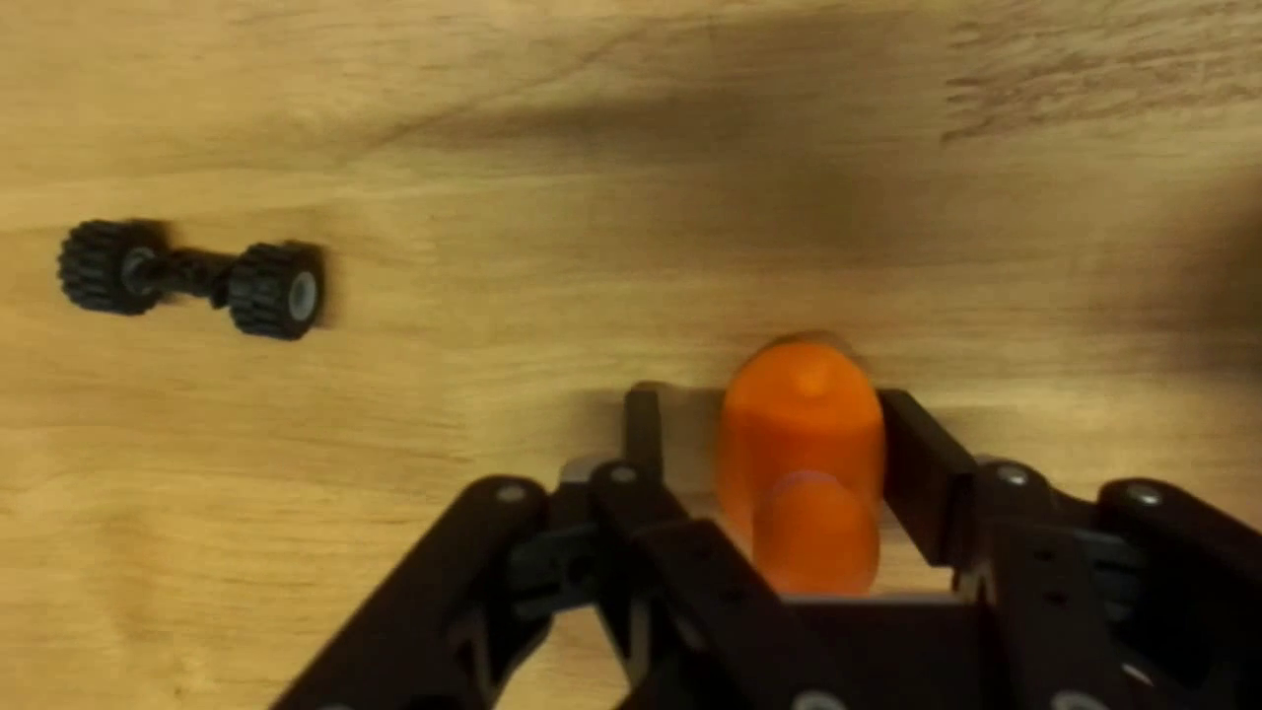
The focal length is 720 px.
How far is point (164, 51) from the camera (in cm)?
15.7
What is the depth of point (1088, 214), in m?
0.150
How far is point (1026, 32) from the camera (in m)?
0.140
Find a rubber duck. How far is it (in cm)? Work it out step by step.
Location: (804, 444)
Edges: (716, 462), (883, 467)
Size in the image = sqrt((883 - 716)**2 + (467 - 462)**2) = 167 px
True size ~ 3.5 cm
Depth = focal length * true size / size in the image = 720 * 3.5 / 167 = 15.1 cm
